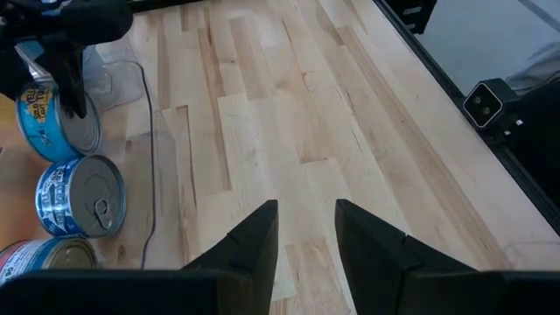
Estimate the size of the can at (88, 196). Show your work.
Real size ≈ 8.5 cm
Edge pixels: (35, 206), (124, 191)
Apparent size = sqrt((124 - 35)^2 + (206 - 191)^2) = 90 px
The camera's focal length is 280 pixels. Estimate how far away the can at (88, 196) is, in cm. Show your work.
Depth = focal length * real size / apparent size = 280 * 8.5 / 90 = 26.4 cm
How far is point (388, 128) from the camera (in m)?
0.372
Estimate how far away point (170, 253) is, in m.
0.300
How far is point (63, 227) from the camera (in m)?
0.243
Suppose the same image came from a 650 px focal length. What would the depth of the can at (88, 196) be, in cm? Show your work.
Depth = focal length * real size / apparent size = 650 * 8.5 / 90 = 61.4 cm
